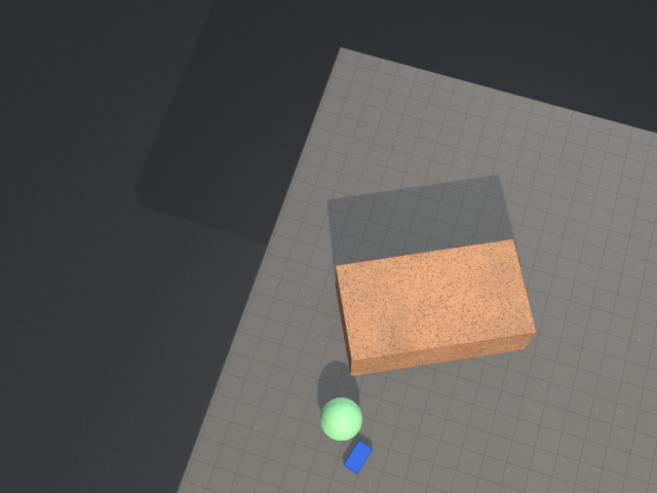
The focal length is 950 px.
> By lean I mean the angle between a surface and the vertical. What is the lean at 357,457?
about 90°
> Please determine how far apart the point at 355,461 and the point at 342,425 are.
about 5 centimetres
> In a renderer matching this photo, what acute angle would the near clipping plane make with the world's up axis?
about 69°
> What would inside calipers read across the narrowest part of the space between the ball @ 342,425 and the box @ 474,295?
about 3 centimetres
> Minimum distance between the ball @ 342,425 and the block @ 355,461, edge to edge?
about 1 centimetre
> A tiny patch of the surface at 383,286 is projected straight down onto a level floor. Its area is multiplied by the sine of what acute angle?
about 90°
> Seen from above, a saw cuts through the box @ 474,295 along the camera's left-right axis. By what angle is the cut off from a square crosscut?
about 82°
